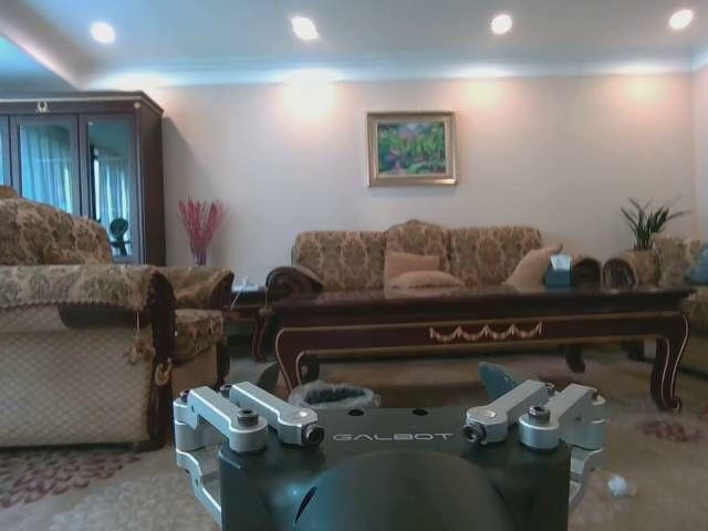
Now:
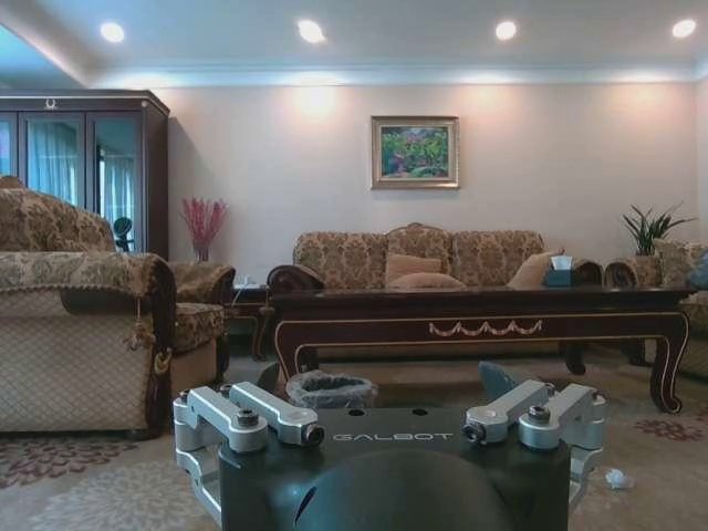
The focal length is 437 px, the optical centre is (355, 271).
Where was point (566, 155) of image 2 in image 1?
[564, 149]
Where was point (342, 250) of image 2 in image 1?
[340, 249]
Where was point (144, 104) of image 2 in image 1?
[137, 105]
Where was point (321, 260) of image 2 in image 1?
[319, 260]
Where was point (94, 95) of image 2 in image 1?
[86, 97]
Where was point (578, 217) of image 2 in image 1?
[575, 211]
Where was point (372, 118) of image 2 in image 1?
[368, 115]
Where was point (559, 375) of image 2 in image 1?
[559, 373]
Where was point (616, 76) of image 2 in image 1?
[614, 69]
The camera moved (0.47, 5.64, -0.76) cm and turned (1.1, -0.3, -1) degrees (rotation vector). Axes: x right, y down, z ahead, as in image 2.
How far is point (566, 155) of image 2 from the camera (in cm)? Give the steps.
Match in image 1: (564, 149)
Lens distortion: small
Corrected for the turn = (564, 149) rotated by (-1.1, 0.3, 1) degrees = (568, 161)
Parallax in y = 161 − 155 = 6 px, too small to triangulate
Depth by eye ≈ 396.5 cm
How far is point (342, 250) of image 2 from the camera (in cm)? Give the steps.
Match in image 1: (340, 249)
Lens distortion: small
Corrected for the turn = (340, 249) rotated by (-1.1, 0.3, 1) degrees = (343, 257)
Parallax in y = 257 − 250 = 7 px, too small to triangulate
Depth by eye ≈ 359.2 cm
